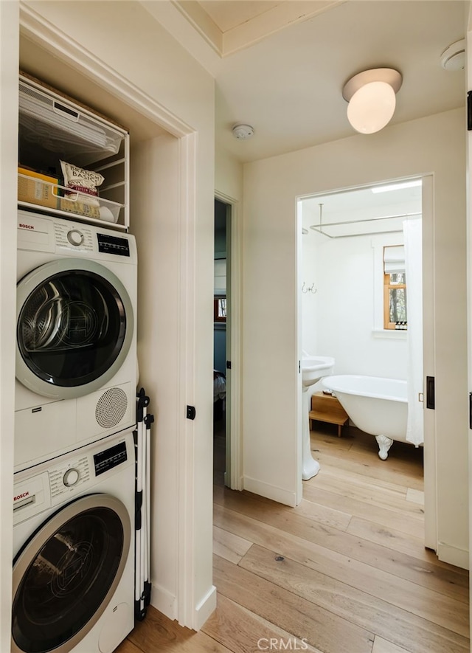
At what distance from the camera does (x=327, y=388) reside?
3.18 m

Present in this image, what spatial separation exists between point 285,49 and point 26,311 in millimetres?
1463

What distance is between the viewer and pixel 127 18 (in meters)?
1.05

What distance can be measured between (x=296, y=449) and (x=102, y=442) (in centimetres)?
148

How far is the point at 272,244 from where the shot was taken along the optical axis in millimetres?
2287

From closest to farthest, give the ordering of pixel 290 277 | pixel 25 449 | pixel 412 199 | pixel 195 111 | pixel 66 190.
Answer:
pixel 25 449 < pixel 66 190 < pixel 195 111 < pixel 290 277 < pixel 412 199

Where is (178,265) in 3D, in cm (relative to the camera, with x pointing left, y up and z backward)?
(26, 27, -137)

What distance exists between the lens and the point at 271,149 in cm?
216

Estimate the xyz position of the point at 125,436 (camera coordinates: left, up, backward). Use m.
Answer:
(0.46, -0.45, -1.26)

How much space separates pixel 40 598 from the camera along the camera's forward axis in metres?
1.00

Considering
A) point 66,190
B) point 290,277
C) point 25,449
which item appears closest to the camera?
point 25,449

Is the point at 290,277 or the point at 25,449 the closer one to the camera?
the point at 25,449

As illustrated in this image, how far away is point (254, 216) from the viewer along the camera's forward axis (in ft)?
7.73

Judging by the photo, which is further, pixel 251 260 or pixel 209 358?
pixel 251 260

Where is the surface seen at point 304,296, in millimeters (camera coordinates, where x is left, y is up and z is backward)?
(-815, 353, -3684)

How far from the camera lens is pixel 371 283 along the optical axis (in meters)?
3.67

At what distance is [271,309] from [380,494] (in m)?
1.63

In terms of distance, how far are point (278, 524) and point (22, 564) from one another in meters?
1.57

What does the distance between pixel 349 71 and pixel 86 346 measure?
66.6 inches

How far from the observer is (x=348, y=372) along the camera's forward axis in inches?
150

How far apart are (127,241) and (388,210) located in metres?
3.30

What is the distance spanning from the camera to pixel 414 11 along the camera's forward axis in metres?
1.14

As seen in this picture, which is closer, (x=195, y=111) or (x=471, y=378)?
(x=471, y=378)
